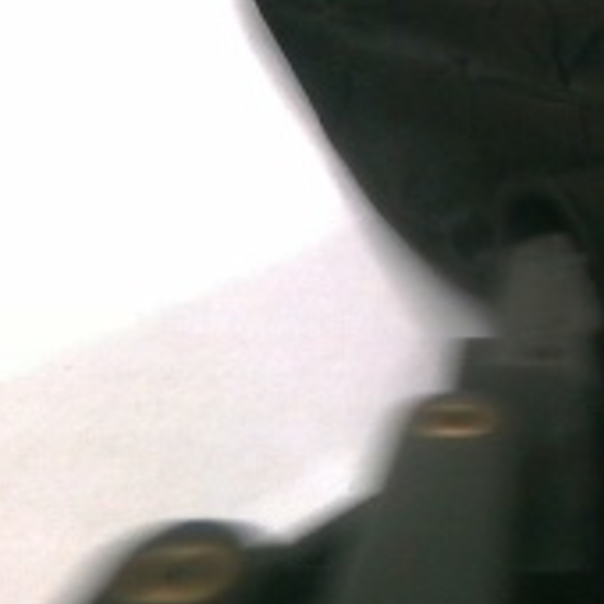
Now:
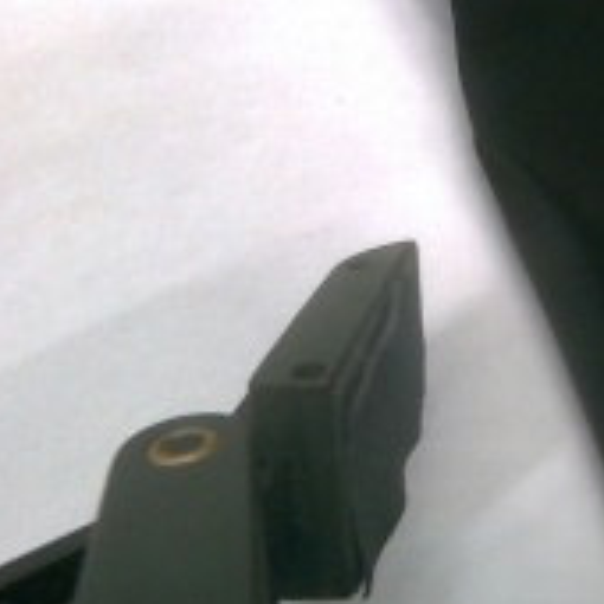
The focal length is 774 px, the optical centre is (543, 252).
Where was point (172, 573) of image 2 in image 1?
on the gripper
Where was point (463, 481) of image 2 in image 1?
out of view
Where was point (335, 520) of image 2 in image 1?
on the gripper
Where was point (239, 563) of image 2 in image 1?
on the gripper
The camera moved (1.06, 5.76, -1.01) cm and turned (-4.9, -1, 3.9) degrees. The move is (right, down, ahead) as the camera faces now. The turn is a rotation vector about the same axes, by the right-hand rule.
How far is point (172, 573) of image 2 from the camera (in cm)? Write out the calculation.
In image 1: it moves with the camera, so can't triangulate
Depth ≈ 5.0 cm
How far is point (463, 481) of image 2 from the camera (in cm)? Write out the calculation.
In image 1: out of view, so can't triangulate
Depth ≈ 11.8 cm
